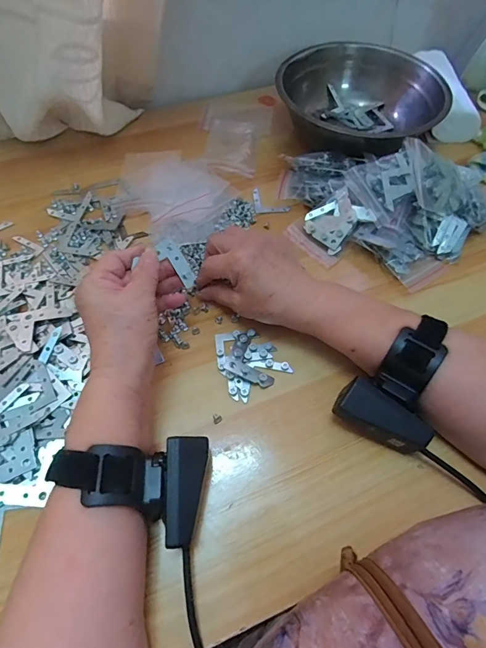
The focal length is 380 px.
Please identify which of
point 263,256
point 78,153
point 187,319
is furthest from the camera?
point 78,153

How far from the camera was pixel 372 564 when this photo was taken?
0.627 ft

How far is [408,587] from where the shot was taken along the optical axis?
6.81 inches

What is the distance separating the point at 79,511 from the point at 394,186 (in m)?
0.414

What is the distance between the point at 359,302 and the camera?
320 mm

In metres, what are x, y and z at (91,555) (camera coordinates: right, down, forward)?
(-0.085, 0.129, 0.212)

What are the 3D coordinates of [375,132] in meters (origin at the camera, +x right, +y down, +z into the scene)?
(0.187, -0.269, 0.536)

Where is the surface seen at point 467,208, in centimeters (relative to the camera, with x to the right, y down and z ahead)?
(24.2, -12.4, 41.0)

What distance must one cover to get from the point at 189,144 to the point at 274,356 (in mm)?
325

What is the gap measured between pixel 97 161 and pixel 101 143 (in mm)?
40

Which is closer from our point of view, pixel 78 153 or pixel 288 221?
pixel 288 221

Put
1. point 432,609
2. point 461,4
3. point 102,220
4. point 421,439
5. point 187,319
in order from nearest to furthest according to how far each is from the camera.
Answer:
point 432,609 < point 421,439 < point 187,319 < point 102,220 < point 461,4

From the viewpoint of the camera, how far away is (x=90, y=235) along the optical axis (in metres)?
0.423

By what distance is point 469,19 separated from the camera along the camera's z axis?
58.6cm

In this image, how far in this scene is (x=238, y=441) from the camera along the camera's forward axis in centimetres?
31.0

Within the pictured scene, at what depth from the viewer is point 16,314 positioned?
1.184ft

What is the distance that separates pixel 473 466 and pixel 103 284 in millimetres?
322

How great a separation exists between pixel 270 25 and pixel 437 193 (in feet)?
1.167

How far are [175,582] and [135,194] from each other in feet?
1.274

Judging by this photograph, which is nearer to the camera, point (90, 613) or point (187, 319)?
point (90, 613)

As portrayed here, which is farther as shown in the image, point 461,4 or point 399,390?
point 461,4

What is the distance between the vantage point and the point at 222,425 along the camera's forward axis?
31.6cm

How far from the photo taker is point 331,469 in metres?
0.301
